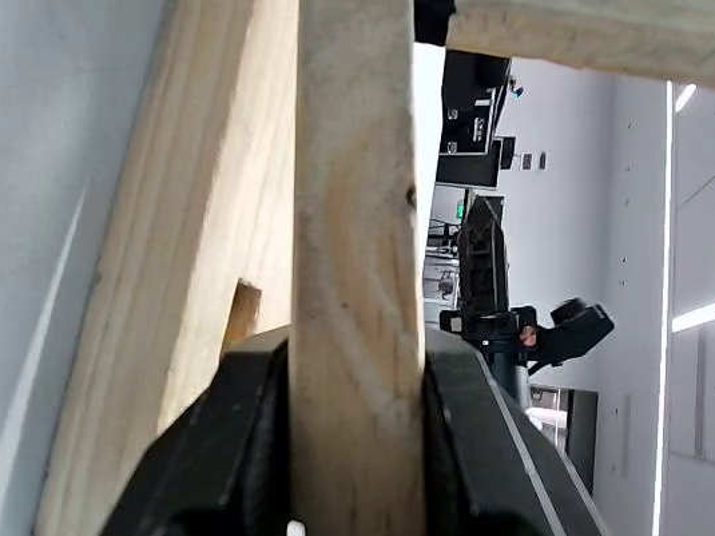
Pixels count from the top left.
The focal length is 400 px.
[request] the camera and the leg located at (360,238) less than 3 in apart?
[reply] yep
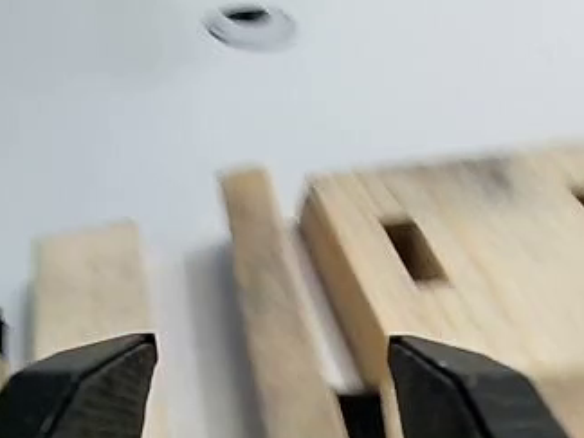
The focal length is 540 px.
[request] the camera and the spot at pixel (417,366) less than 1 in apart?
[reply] nope
